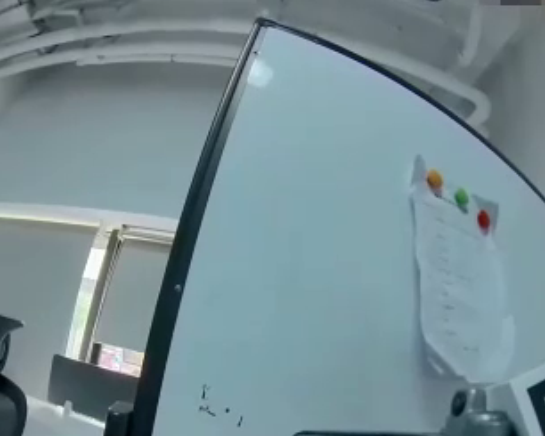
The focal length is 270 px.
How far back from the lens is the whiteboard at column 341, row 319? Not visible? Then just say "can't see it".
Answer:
Approximately 25.0 cm
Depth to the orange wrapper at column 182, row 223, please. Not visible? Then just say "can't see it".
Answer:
can't see it
